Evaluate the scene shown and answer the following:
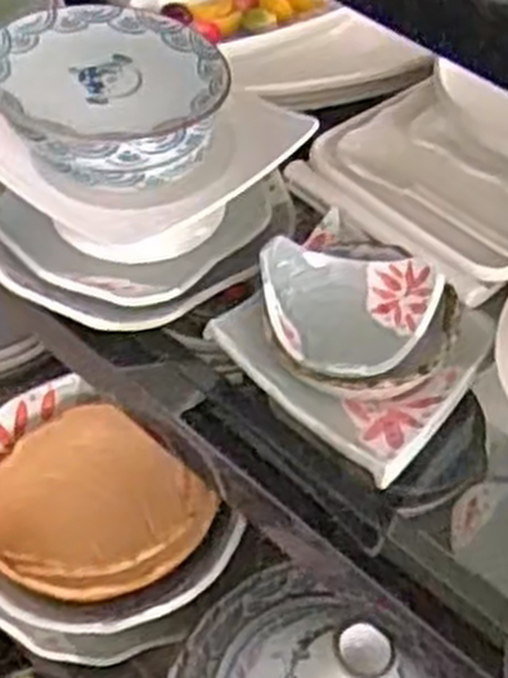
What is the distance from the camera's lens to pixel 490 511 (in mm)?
911

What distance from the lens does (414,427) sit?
656 millimetres

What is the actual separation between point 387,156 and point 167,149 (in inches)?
8.03

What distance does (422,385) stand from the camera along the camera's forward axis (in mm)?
687

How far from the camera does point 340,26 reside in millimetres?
928

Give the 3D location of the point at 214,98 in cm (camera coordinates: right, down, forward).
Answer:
(-2.7, -16.7, 68.6)

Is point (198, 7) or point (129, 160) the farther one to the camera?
point (198, 7)

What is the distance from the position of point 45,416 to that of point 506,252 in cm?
51.4

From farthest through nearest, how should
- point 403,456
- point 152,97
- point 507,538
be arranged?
point 507,538
point 152,97
point 403,456

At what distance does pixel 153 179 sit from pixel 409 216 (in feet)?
0.65

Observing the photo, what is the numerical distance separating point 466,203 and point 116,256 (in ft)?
0.89

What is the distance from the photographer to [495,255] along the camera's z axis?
71.6 cm

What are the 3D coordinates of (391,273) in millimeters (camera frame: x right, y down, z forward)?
(99, -47, 703)

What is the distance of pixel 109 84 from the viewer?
27.97 inches

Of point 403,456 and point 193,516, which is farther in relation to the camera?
point 193,516

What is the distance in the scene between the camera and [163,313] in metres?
0.73

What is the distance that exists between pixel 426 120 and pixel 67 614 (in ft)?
1.75

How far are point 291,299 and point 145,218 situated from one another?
0.414 ft

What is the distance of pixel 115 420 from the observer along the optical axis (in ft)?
3.31

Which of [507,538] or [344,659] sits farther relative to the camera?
[507,538]

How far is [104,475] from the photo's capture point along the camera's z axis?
99.7cm

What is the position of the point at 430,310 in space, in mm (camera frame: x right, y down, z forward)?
(121, -19, 673)

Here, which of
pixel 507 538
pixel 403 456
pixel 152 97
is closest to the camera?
pixel 403 456
